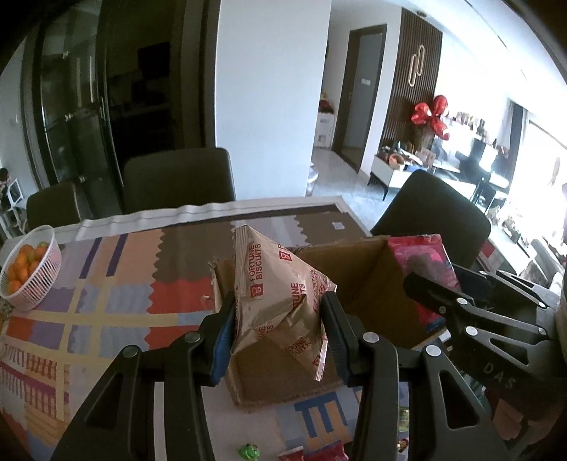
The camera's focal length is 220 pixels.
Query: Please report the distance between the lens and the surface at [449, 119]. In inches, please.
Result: 71.5
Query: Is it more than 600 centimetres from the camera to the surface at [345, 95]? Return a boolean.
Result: false
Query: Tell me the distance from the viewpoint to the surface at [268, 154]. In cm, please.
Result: 126.4
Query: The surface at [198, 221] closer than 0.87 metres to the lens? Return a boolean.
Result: true
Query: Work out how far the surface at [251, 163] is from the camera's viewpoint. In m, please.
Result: 1.280
